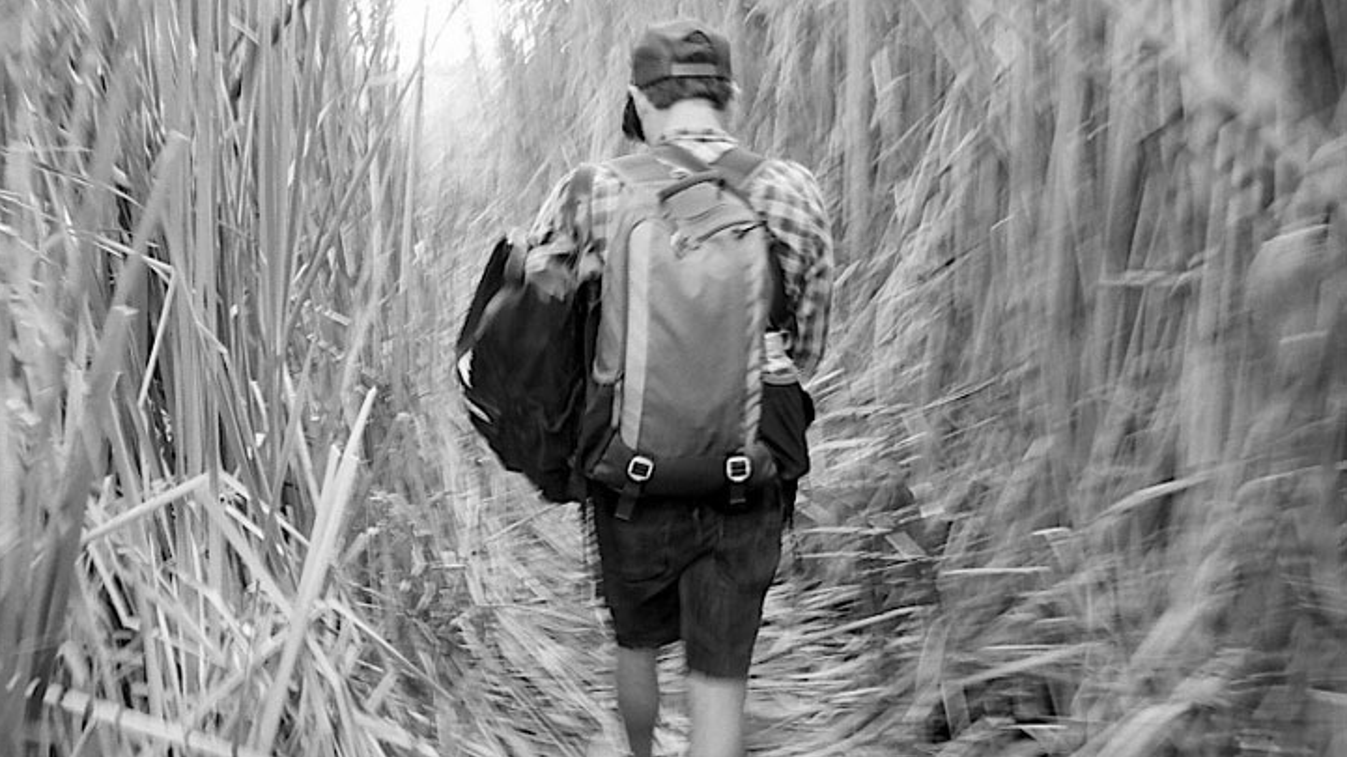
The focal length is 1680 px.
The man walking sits 9.8 ft from the camera.
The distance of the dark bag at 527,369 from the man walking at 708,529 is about 1.4 ft.
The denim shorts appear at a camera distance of 10.0 ft.
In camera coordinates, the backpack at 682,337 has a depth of 9.3 ft.
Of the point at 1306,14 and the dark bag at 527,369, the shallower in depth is the point at 1306,14.
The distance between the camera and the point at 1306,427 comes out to 7.9 ft.
